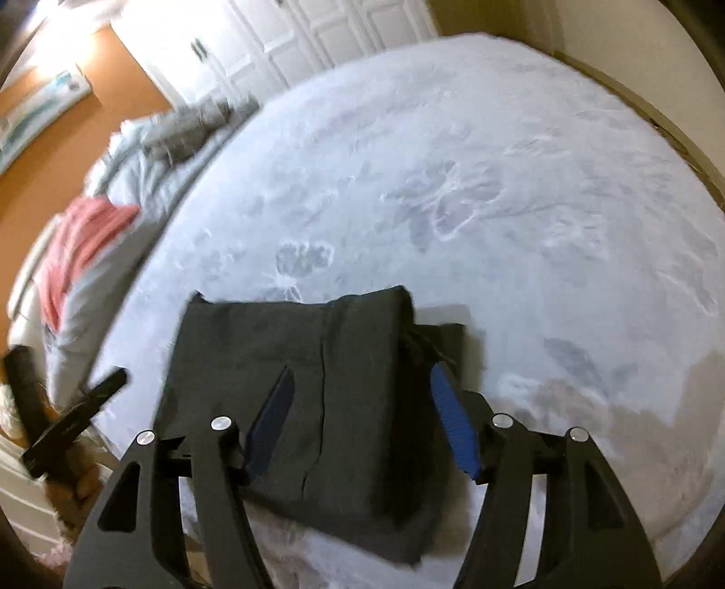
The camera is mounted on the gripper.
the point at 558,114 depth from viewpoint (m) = 0.279
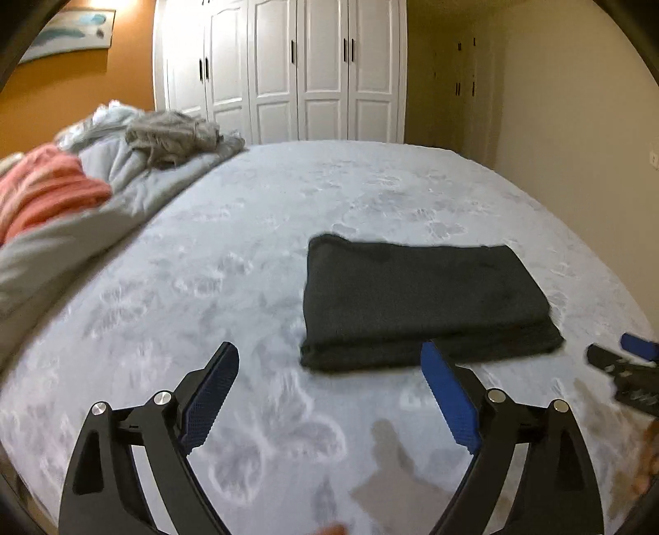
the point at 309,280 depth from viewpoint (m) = 0.308
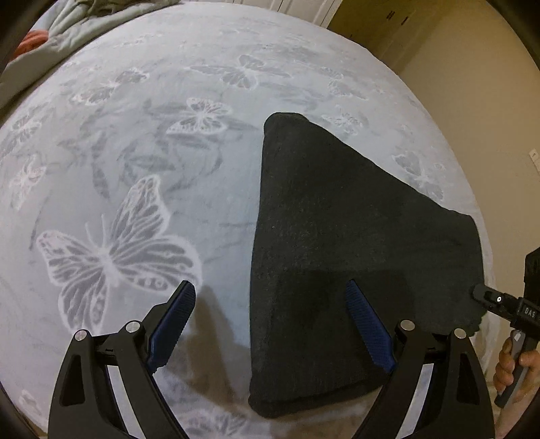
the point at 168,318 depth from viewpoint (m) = 0.079
